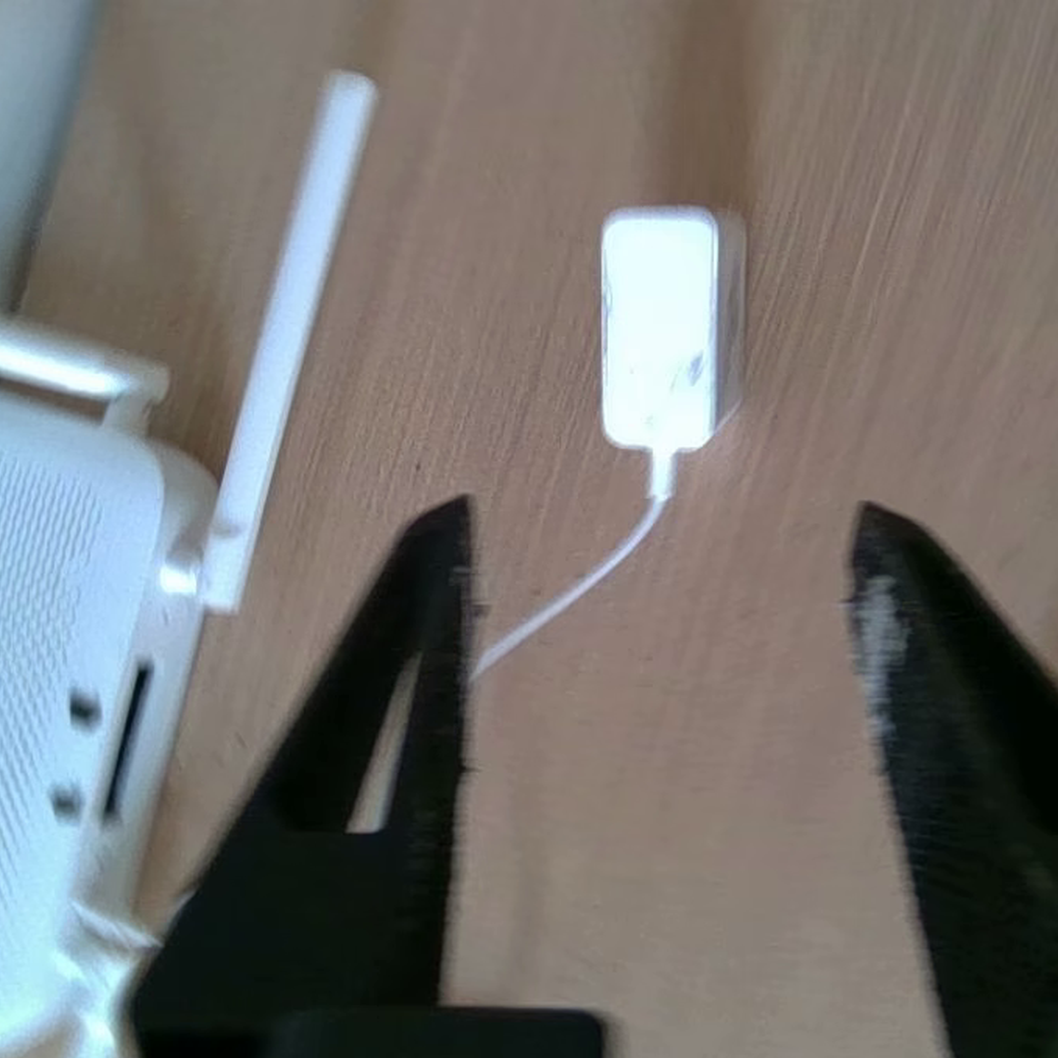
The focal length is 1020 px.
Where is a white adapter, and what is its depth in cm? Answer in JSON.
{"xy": [672, 246], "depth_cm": 23.7}
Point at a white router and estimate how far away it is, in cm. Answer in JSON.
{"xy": [49, 555], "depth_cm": 30.4}
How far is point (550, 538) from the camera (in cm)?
29.1
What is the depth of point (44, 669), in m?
0.307
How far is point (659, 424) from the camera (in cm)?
25.0
